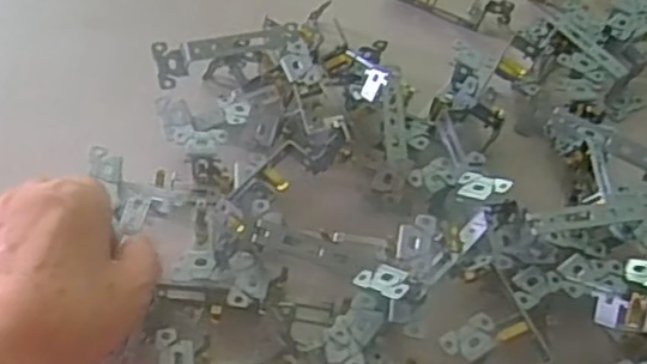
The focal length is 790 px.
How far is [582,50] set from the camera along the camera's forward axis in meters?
0.568

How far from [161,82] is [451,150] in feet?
0.644

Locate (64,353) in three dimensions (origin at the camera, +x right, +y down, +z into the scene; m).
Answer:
(-0.102, 0.067, 0.308)

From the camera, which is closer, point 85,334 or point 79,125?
point 85,334

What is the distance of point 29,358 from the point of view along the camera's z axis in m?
0.296

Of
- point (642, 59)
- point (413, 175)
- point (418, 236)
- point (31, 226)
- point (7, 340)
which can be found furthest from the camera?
point (642, 59)

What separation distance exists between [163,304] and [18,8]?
0.889 ft

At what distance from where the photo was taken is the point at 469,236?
46.0 centimetres

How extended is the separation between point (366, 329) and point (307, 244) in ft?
0.226

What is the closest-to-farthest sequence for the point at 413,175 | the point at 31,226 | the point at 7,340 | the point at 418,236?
the point at 7,340, the point at 31,226, the point at 418,236, the point at 413,175

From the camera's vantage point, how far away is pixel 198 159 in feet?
1.576

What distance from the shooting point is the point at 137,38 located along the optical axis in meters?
0.545

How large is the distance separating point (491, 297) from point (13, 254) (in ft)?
0.873

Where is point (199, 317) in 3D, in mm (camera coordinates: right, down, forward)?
(-66, 73, 422)

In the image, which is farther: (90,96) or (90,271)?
(90,96)

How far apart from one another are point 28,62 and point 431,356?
331 mm

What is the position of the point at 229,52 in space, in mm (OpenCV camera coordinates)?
(-63, -87, 521)

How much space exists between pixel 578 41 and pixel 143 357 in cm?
37.5

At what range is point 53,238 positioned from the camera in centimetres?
32.4

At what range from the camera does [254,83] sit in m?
0.534

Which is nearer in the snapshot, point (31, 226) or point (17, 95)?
point (31, 226)

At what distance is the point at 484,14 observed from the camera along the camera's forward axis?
608 millimetres

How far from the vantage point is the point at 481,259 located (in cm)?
44.9
